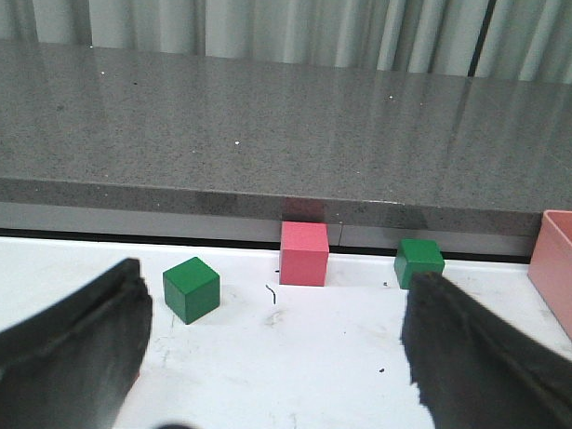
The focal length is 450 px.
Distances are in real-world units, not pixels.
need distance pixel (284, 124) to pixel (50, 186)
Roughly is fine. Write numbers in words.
three hundred eighty-seven millimetres
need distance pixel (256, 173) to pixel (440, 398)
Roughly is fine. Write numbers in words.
five hundred sixty-six millimetres
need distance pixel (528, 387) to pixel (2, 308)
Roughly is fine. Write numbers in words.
five hundred ninety-nine millimetres
